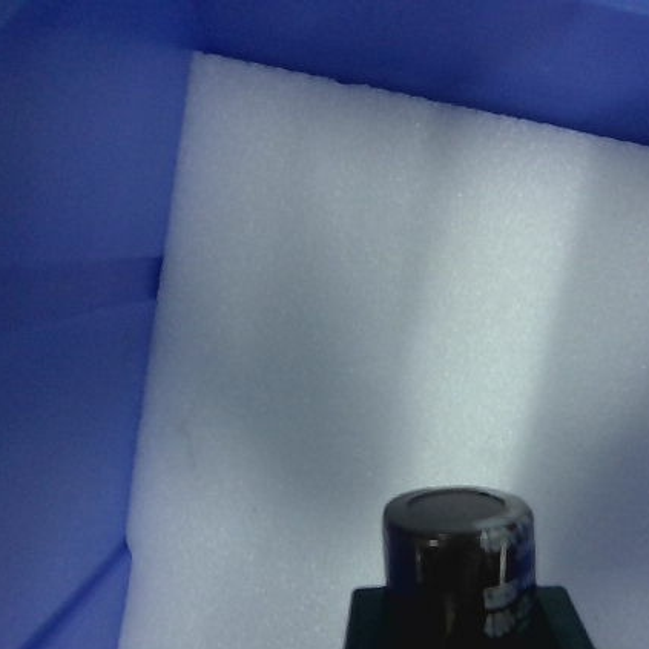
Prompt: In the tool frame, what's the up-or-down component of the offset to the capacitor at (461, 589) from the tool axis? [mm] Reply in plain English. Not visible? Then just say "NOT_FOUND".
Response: The end-effector-frame vertical offset from the gripper line to the capacitor at (461, 589) comes out to 21 mm up.

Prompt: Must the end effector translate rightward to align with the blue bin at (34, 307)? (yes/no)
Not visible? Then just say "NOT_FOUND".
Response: No.

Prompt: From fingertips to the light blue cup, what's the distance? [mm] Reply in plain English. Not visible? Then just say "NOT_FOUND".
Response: NOT_FOUND

